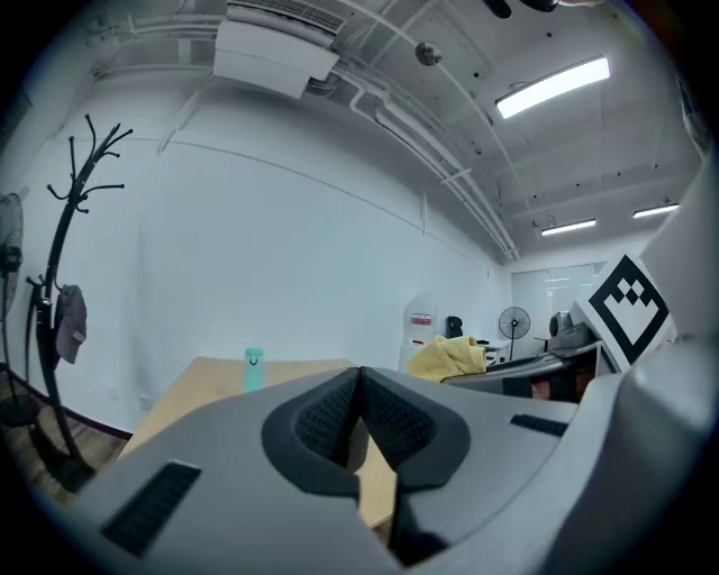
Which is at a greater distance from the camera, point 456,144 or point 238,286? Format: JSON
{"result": "point 456,144"}
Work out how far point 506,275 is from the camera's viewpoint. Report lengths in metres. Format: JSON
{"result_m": 4.48}
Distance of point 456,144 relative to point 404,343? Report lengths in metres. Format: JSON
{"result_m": 3.11}
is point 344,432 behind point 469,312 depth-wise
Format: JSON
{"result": false}
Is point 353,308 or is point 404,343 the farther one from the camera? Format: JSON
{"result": "point 404,343"}
